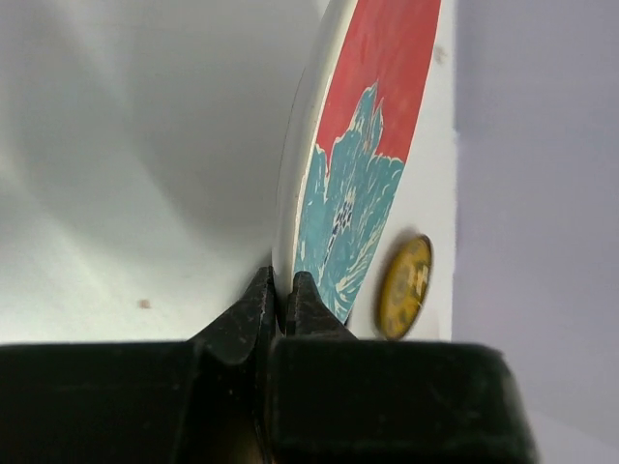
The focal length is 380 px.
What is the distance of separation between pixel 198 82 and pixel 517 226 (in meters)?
0.634

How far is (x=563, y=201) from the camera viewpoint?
0.586 meters

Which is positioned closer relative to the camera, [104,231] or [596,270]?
[104,231]

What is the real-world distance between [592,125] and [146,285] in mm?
582

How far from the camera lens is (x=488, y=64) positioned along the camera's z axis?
52.2 centimetres

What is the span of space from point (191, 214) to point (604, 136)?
0.556m

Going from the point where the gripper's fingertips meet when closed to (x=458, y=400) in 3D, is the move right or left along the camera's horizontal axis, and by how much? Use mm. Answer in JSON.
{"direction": "right", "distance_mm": 18}

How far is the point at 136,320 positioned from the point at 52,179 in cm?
8.6

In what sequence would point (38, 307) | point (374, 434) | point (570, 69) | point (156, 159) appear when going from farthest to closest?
point (570, 69), point (156, 159), point (38, 307), point (374, 434)

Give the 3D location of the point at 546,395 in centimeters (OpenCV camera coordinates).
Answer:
(57.8, 37.9, 88.7)

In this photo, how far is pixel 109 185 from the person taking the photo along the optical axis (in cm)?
17.9

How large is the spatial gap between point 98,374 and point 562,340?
933 mm

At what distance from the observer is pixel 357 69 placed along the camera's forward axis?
0.578ft

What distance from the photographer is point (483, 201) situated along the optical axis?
2.195 ft

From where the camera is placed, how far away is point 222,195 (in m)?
0.236

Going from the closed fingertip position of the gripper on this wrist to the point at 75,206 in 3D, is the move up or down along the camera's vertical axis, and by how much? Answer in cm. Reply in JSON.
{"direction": "up", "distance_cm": 3.0}

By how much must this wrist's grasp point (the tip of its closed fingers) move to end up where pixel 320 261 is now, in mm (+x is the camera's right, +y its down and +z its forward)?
(16, -2, 65)

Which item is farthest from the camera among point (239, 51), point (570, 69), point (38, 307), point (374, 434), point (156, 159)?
point (570, 69)

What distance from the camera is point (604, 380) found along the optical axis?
76.4 cm

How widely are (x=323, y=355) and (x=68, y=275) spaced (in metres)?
0.178

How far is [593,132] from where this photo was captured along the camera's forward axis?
0.504 m

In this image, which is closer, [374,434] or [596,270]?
[374,434]

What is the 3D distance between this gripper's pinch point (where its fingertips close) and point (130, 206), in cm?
9.6

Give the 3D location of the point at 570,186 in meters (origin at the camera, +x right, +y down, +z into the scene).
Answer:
(0.404, -0.075, 0.566)

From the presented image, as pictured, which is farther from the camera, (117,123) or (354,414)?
(117,123)

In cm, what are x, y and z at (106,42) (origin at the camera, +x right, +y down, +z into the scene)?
(-8.6, -8.5, 16.5)

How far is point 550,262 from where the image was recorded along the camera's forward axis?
66.8 cm
